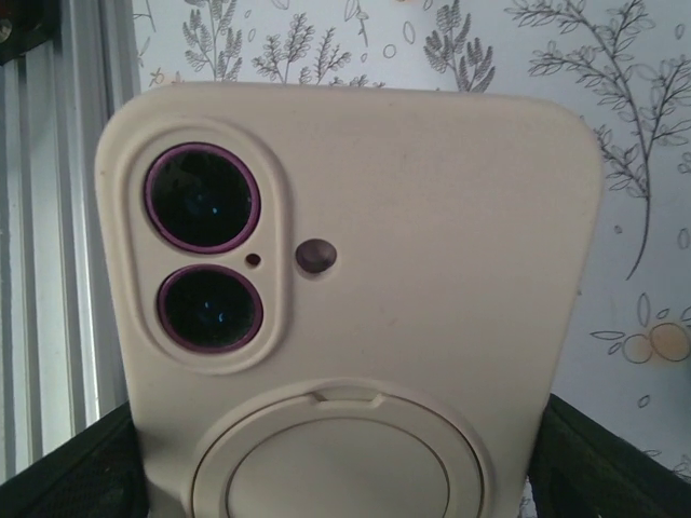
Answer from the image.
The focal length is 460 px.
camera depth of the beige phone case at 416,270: 7 centimeters
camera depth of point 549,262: 7 centimeters
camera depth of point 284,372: 8 centimeters
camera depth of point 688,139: 16 centimeters
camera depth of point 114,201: 6 centimeters
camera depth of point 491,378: 8 centimeters
